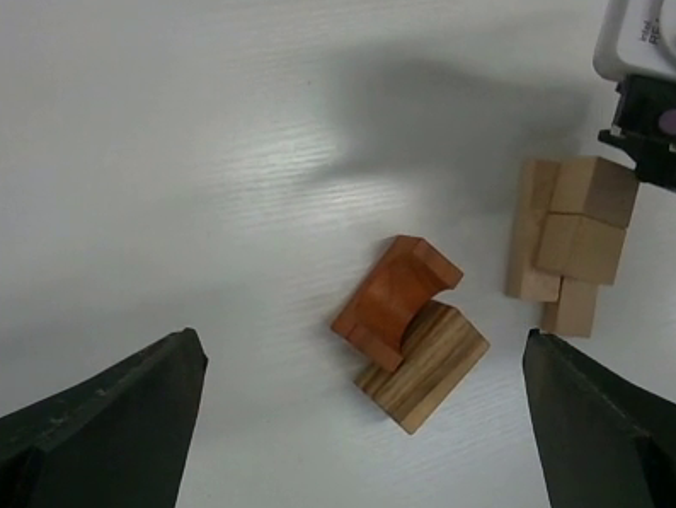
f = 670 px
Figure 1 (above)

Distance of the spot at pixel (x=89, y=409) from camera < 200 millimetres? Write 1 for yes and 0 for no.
1

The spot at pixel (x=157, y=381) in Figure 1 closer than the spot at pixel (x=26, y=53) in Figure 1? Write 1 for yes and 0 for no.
1

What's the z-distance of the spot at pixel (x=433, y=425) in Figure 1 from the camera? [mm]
351 millimetres

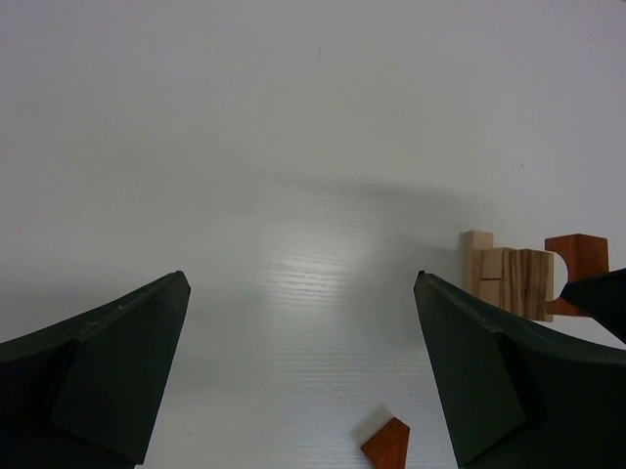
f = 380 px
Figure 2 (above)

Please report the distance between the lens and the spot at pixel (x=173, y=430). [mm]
299 millimetres

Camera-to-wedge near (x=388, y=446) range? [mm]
317 millimetres

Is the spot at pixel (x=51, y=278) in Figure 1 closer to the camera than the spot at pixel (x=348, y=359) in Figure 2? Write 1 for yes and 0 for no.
1

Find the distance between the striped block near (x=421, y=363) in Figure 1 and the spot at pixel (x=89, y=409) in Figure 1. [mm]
230 millimetres

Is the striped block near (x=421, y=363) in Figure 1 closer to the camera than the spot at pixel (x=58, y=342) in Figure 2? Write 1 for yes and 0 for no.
0

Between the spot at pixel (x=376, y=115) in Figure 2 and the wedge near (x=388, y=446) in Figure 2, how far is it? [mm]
303 millimetres

